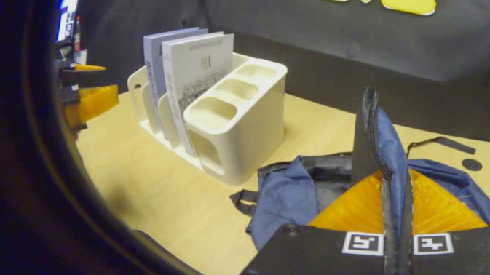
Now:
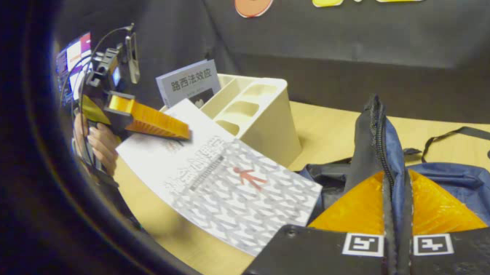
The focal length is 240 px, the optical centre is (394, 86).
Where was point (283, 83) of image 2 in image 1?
[283, 68]
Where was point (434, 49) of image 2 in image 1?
[428, 62]
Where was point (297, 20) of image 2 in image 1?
[295, 6]
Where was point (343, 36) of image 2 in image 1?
[341, 32]
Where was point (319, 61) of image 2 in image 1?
[308, 53]
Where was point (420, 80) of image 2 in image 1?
[407, 88]
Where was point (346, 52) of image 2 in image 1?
[340, 49]
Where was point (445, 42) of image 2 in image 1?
[440, 57]
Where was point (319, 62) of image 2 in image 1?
[309, 54]
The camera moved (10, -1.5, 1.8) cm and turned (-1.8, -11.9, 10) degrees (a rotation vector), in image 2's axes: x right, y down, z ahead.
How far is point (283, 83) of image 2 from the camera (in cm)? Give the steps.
In image 1: (283, 68)
Lens distortion: too large to triangulate
Depth ≈ 47.7 cm
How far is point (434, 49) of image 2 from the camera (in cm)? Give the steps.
In image 1: (428, 62)
Lens distortion: too large to triangulate
Depth ≈ 56.6 cm
